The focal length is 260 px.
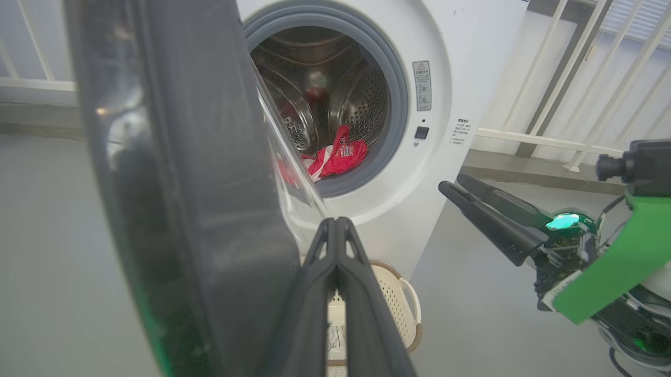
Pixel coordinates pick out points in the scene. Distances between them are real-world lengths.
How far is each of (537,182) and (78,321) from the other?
1988mm

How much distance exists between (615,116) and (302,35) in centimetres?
173.1

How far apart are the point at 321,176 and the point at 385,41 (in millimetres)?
284

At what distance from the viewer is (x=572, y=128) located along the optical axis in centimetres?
138.0

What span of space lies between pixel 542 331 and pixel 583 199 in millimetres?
1058

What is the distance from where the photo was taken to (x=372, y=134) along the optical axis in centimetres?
55.8

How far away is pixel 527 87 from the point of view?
134.3cm

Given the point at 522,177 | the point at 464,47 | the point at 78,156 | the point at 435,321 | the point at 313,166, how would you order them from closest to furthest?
the point at 464,47, the point at 313,166, the point at 435,321, the point at 78,156, the point at 522,177

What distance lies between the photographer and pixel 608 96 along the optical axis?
4.178 ft

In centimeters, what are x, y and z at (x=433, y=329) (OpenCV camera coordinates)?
(25.7, 33.8, 66.5)

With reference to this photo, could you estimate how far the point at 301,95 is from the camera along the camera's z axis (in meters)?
0.77

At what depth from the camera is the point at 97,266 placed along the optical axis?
686mm

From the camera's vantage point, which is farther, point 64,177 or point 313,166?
point 64,177

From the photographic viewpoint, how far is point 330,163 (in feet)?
1.84

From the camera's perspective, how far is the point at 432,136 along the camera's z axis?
0.47m

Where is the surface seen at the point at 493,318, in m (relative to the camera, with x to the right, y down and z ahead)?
(0.447, 0.332, 0.709)

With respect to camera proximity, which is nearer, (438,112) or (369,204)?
(438,112)

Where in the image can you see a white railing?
(550,141)
